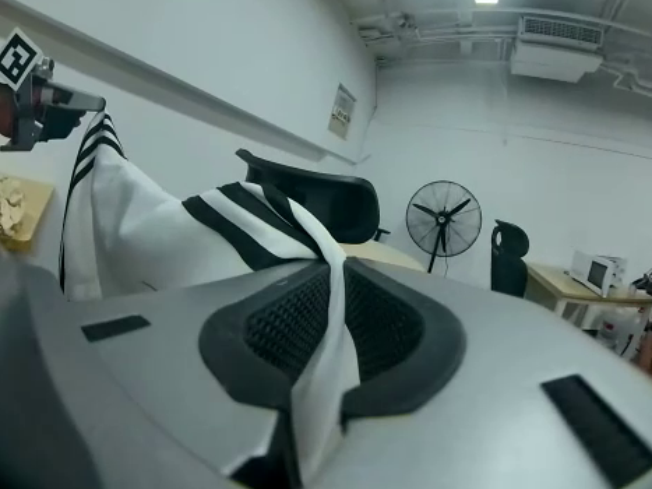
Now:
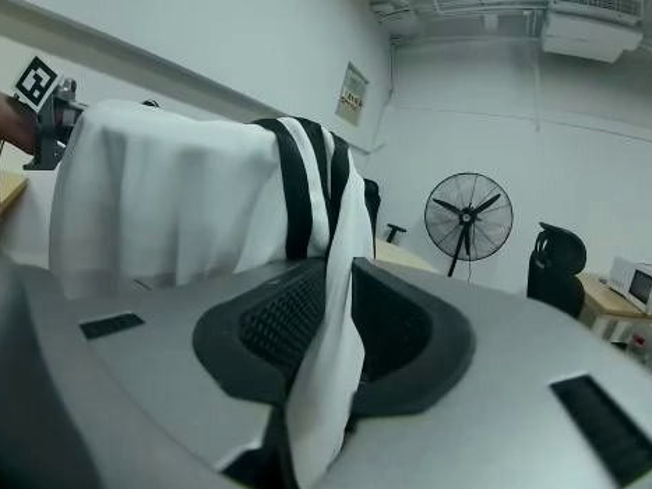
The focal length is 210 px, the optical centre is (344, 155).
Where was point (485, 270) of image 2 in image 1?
[462, 266]
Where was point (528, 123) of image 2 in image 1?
[496, 137]
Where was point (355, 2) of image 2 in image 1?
[346, 28]
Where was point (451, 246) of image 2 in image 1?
[430, 245]
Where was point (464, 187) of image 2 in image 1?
[439, 194]
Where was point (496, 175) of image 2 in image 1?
[467, 183]
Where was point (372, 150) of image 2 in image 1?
[358, 160]
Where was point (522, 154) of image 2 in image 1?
[491, 164]
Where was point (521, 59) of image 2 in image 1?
[491, 80]
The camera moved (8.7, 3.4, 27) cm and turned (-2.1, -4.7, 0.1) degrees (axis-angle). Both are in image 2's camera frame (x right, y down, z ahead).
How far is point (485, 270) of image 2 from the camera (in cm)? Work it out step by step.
Same point in image 1: (462, 266)
Lens distortion: too large to triangulate
Depth by eye ≈ 170.8 cm
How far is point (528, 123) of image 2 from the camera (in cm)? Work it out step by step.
Same point in image 1: (496, 137)
Lens distortion: too large to triangulate
Depth by eye ≈ 174.5 cm
